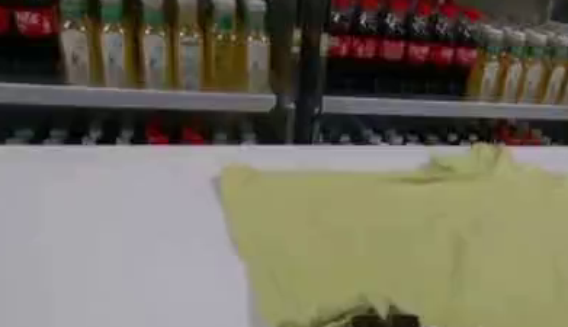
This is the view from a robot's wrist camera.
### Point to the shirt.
(514,250)

